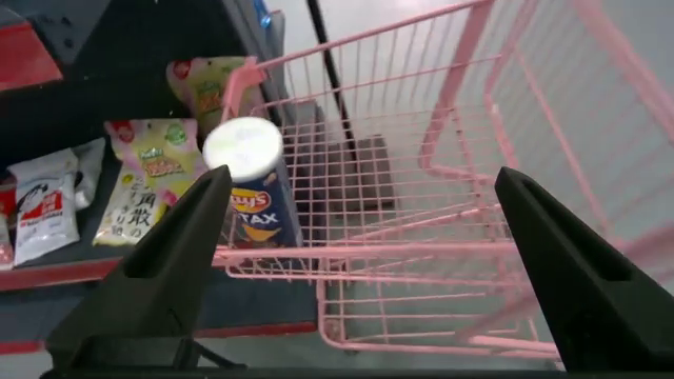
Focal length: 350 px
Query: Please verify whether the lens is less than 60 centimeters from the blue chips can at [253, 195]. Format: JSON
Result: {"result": true}
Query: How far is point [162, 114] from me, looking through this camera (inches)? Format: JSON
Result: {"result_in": 29.3}
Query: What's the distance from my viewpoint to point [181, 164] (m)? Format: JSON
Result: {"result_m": 0.546}
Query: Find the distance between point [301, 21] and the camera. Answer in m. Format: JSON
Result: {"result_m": 1.722}
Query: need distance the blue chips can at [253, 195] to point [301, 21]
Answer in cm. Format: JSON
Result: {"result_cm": 163.7}
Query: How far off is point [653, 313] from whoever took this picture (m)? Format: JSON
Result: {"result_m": 0.070}
